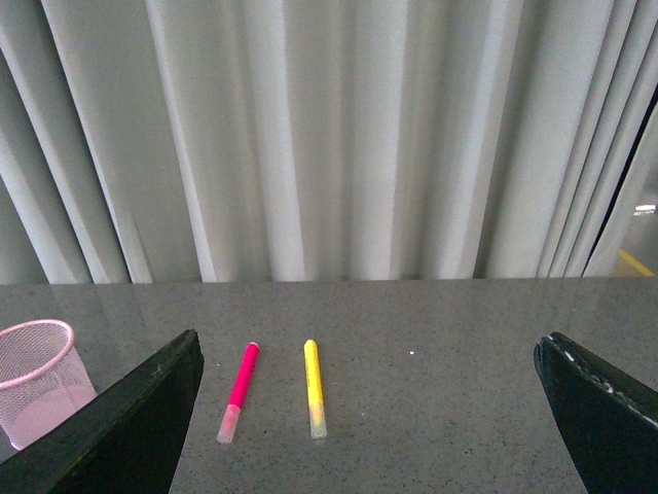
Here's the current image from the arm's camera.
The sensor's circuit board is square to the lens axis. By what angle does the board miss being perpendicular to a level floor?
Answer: Roughly 27°
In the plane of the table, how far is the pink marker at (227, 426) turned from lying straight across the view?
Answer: Roughly 85°
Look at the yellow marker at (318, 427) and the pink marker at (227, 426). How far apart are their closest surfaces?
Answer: Roughly 5.8 cm
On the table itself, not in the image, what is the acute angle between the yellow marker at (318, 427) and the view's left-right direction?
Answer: Roughly 84°
